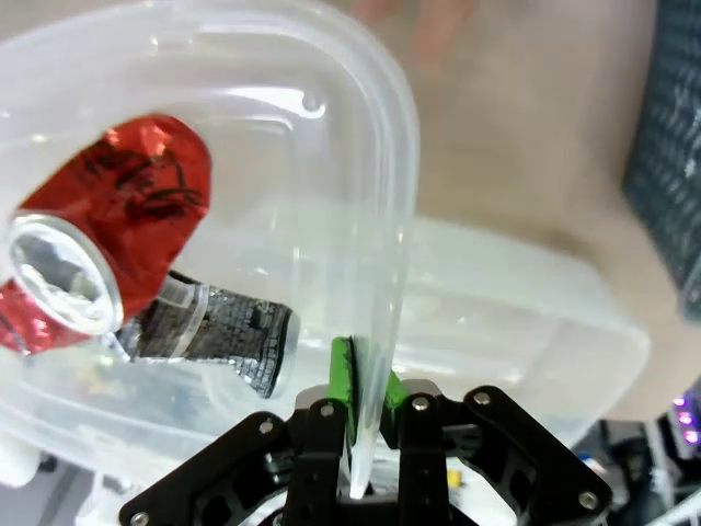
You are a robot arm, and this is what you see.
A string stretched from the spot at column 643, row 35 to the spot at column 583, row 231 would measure 6in.
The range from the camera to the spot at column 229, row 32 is 9in.
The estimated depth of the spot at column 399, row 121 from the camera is 10in.
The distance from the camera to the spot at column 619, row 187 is 10in.
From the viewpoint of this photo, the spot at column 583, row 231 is 11in away.
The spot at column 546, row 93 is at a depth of 9in.
